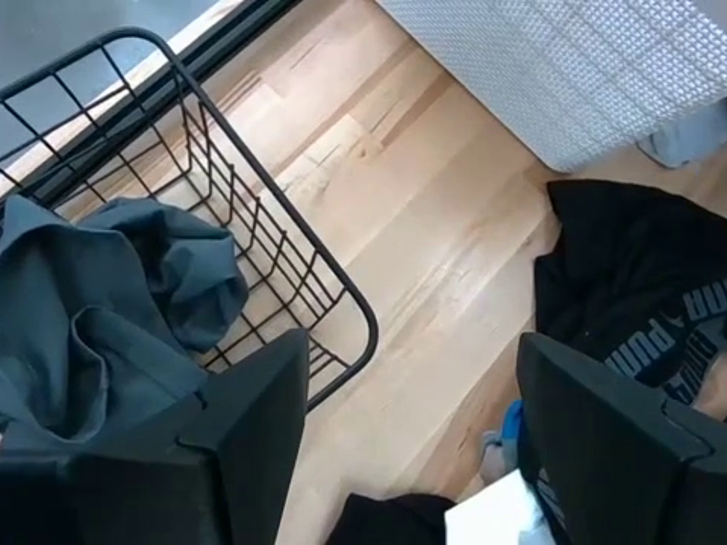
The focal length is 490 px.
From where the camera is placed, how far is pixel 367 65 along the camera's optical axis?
41.6cm

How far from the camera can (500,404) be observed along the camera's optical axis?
37.8 cm

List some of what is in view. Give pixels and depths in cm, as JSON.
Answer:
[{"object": "dark grey cloth", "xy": [97, 320], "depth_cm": 25.0}]

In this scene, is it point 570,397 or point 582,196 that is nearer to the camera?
point 570,397

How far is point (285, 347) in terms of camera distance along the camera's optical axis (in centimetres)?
9.3

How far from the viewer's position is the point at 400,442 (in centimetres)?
36.3

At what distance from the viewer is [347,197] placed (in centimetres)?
39.2

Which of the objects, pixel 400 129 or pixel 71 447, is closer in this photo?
pixel 71 447

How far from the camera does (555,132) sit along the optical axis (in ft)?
1.233

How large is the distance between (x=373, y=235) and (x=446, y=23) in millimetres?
172

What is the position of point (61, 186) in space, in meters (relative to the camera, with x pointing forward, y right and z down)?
(0.351, -0.216, -0.061)

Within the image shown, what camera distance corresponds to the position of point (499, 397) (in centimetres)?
37.9

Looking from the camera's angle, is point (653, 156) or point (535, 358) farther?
point (653, 156)

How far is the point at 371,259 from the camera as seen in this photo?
38.6 centimetres

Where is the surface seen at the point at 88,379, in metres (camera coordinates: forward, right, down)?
(0.246, -0.138, 0.053)

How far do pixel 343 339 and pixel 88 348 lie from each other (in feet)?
0.585

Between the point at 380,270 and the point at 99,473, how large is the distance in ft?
1.150

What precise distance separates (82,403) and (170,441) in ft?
0.730
